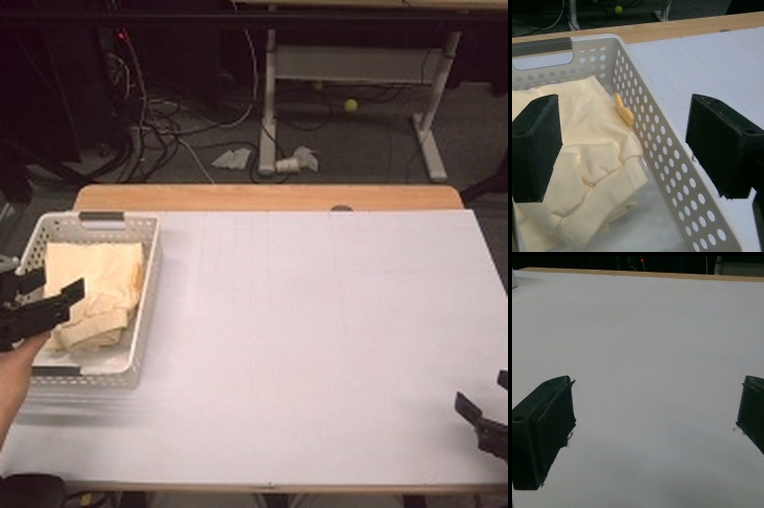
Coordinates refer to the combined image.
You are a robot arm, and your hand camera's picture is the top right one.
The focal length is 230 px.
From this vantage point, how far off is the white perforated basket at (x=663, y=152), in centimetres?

Somewhere near 24.3 cm.

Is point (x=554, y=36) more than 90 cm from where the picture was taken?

no

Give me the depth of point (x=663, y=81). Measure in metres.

0.392 m or so.

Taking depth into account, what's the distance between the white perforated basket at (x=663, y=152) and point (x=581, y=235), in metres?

That's roughly 0.113 m.

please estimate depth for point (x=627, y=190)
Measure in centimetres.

Close to 21.3 cm.

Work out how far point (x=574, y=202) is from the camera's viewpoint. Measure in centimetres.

Approximately 18.5 cm.

